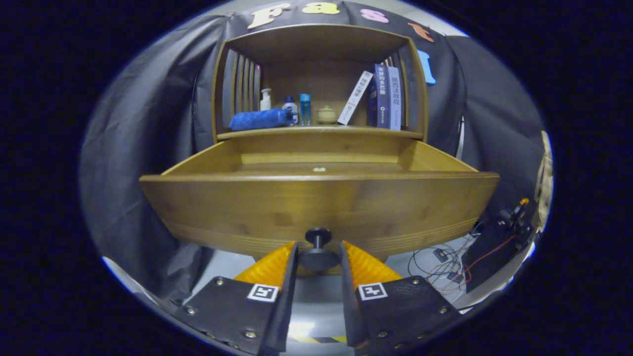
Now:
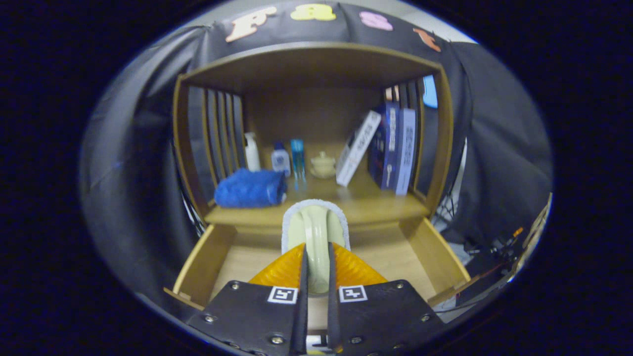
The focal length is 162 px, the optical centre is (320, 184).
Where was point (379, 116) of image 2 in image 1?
[371, 74]
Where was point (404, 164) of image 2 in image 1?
[394, 104]
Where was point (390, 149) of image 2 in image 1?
[381, 93]
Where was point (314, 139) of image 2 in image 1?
[320, 98]
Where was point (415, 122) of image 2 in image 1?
[398, 75]
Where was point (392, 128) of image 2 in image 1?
[381, 80]
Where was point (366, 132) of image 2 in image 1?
[361, 84]
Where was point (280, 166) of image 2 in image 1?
hidden
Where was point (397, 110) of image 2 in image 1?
[384, 68]
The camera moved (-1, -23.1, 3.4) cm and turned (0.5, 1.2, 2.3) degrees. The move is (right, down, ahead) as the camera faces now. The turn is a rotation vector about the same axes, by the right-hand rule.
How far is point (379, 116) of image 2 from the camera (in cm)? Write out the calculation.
Match in image 1: (371, 74)
Lens distortion: too large to triangulate
Depth by eye ≈ 38.1 cm
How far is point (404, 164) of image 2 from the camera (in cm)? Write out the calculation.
Match in image 1: (394, 104)
Lens distortion: too large to triangulate
Depth by eye ≈ 37.2 cm
